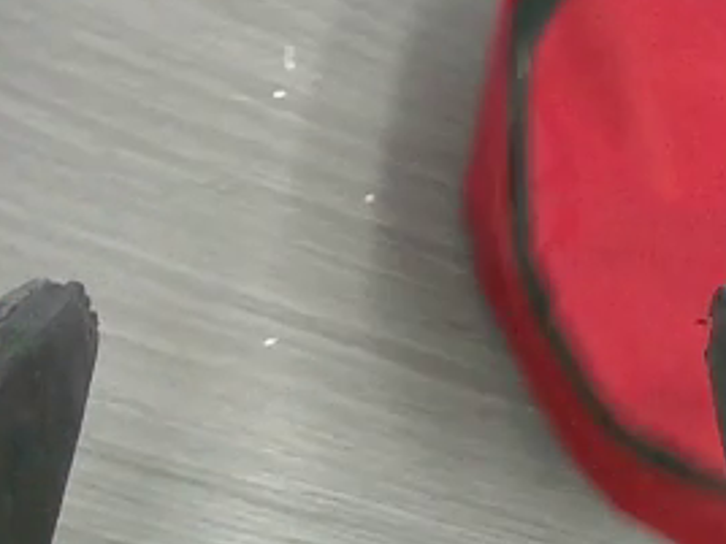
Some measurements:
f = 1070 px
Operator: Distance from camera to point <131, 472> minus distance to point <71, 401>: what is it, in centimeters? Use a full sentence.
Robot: From the camera, point <131, 472> is more distant than point <71, 401> by 22.4 centimeters.
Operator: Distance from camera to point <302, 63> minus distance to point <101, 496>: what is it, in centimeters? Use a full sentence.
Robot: From the camera, point <302, 63> is more distant than point <101, 496> by 7.1 centimeters.
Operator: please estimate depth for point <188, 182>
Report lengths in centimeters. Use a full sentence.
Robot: In this image, the depth of point <188, 182> is roughly 40.3 centimeters.
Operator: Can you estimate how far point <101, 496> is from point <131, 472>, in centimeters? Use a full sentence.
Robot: Point <131, 472> and point <101, 496> sit about 1.2 centimeters from each other.
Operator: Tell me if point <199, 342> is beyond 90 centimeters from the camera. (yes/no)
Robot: No.
